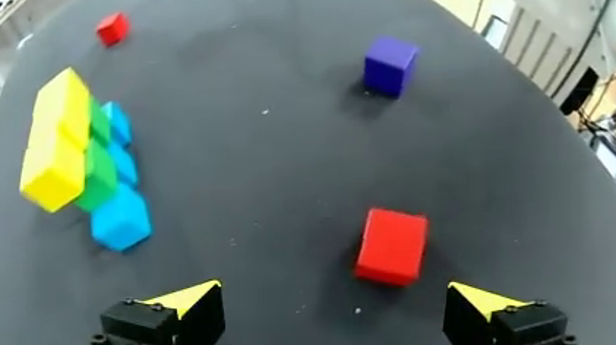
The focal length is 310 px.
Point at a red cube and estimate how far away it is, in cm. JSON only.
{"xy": [395, 234], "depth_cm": 14.8}
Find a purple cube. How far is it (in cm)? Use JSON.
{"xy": [388, 62], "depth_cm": 20.2}
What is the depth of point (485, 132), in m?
0.207
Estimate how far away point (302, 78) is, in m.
0.239
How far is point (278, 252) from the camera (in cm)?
17.5
